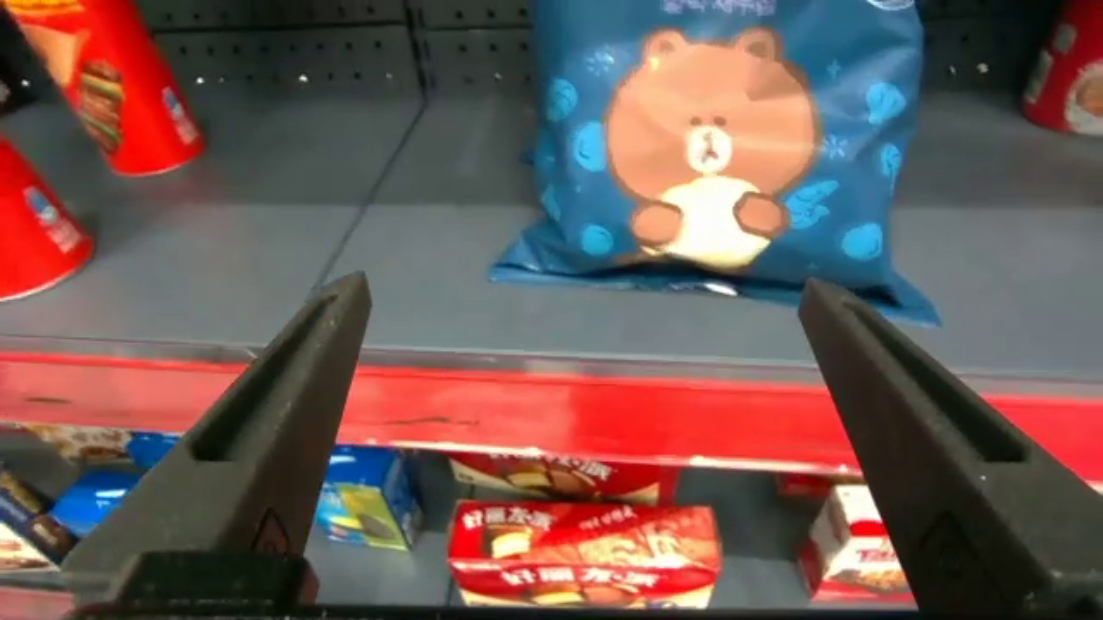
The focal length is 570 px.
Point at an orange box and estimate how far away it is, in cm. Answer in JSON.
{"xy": [623, 557], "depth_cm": 50.1}
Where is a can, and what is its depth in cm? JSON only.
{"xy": [90, 40], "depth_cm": 35.2}
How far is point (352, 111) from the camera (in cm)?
45.9
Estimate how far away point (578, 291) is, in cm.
28.6
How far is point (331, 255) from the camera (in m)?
0.319
